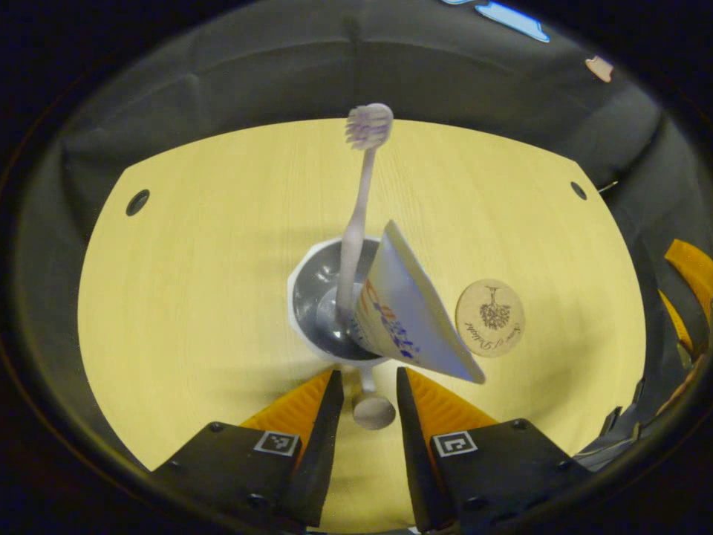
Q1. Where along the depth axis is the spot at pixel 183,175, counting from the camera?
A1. About 27.9 cm.

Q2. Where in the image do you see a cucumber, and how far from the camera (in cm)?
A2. This photo doesn't show any cucumber.

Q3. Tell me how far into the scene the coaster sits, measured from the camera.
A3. About 22.6 cm.

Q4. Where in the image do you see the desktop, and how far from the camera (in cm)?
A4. 187,245, 23.4 cm

